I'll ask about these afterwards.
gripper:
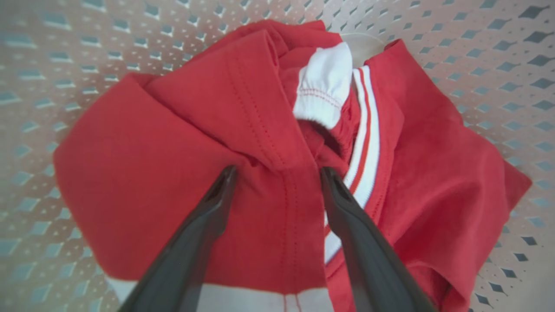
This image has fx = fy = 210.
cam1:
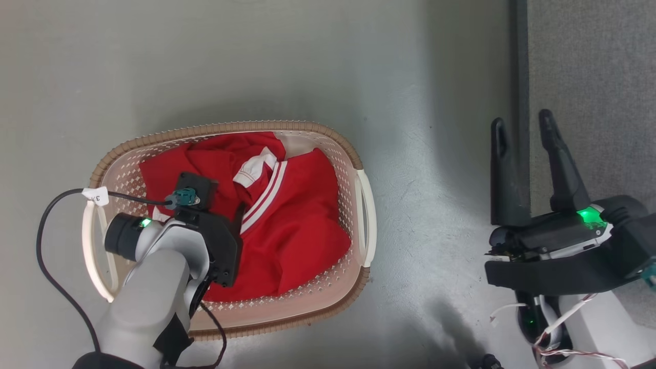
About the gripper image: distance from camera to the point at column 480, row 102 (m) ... 0.14
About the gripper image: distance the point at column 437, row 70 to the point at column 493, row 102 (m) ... 0.04
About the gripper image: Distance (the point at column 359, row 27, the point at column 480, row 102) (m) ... 0.10
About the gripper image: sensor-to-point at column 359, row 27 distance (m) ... 0.16
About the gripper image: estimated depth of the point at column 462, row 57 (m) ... 0.14
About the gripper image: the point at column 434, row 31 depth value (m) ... 0.14
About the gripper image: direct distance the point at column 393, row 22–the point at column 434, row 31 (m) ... 0.03
